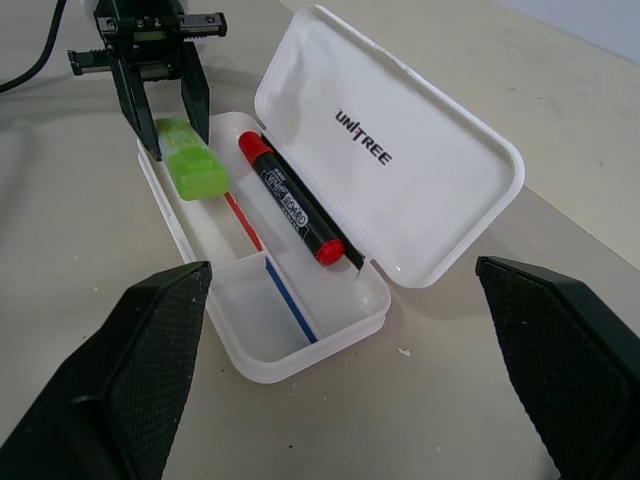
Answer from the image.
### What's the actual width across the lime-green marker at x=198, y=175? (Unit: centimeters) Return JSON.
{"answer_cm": 3.0}

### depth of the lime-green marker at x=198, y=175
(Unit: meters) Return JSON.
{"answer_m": 0.239}

